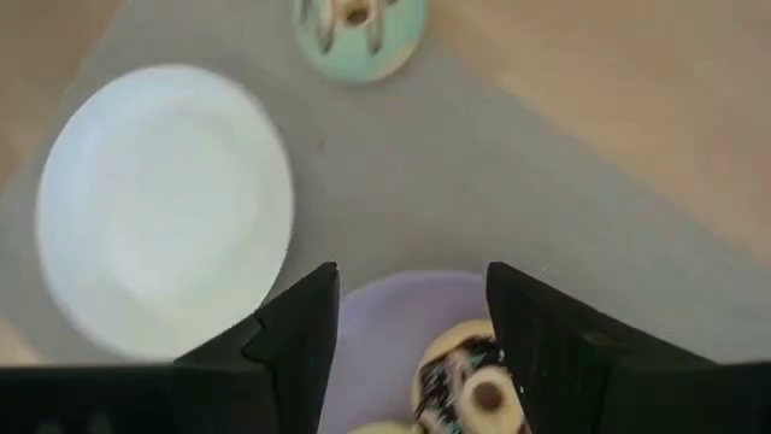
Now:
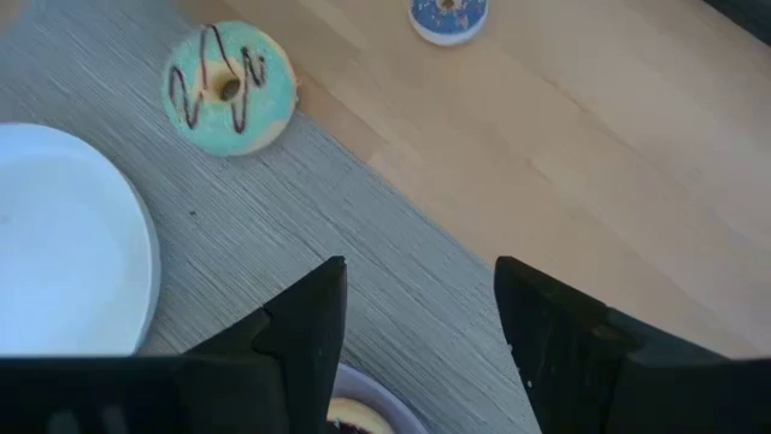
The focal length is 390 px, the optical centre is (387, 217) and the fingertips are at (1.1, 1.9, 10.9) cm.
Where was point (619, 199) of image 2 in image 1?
out of view
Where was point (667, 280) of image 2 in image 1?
out of view
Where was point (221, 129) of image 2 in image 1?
[354, 51]
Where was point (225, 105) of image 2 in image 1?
[357, 28]
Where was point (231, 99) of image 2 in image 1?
[362, 23]
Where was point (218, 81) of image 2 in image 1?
[346, 8]
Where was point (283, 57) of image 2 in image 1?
out of view
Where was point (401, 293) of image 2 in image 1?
[536, 206]
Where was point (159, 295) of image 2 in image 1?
[292, 228]
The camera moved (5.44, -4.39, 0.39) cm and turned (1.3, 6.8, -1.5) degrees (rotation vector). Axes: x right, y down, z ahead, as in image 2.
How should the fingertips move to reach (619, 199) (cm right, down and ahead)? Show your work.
Same point in image 1: out of view, so can't triangulate
Depth ≈ 23.1 cm
Right of the camera ≈ 13.9 cm
Down from the camera ≈ -1.1 cm
From the fingertips = (right, down, depth) - fingertips = (13.9, -1.1, 23.1) - (1.1, 1.9, 10.9) = (12.8, -3.0, 12.2) cm
Between the fingers? no
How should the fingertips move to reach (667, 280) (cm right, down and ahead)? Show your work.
Same point in image 1: out of view, so can't triangulate
Depth ≈ 22.4 cm
Right of the camera ≈ 16.3 cm
Down from the camera ≈ 3.6 cm
From the fingertips = (right, down, depth) - fingertips = (16.3, 3.6, 22.4) - (1.1, 1.9, 10.9) = (15.2, 1.7, 11.5) cm
Between the fingers? no
